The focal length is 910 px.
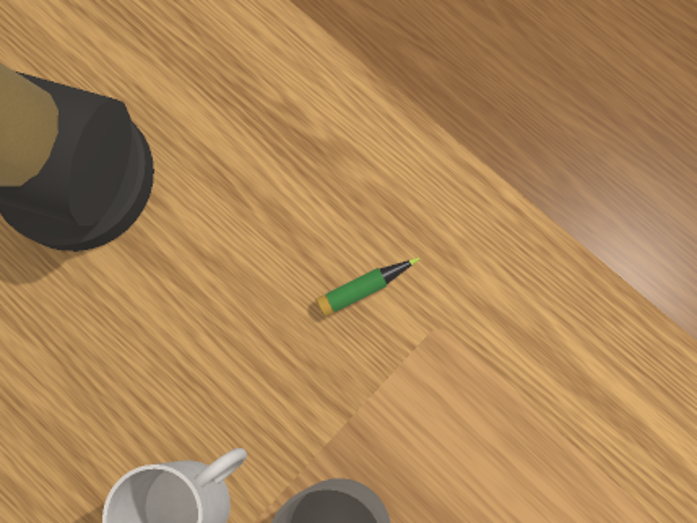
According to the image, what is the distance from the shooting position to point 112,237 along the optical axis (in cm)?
79.7

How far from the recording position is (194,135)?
2.686 ft

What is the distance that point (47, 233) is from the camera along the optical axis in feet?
2.543

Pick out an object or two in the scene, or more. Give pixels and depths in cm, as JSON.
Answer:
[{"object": "marker", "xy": [361, 288], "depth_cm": 76.4}, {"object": "mug", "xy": [168, 510], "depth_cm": 75.6}]

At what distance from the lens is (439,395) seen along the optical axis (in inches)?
29.91

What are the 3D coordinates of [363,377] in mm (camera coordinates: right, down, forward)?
(13, 98, 768)

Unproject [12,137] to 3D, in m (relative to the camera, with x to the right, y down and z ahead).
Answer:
(-0.224, -0.083, 0.611)

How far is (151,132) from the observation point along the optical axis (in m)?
0.822

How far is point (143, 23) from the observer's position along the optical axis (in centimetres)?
84.3

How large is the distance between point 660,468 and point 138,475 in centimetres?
41.5

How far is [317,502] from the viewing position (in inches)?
29.42

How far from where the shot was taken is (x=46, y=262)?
807 mm
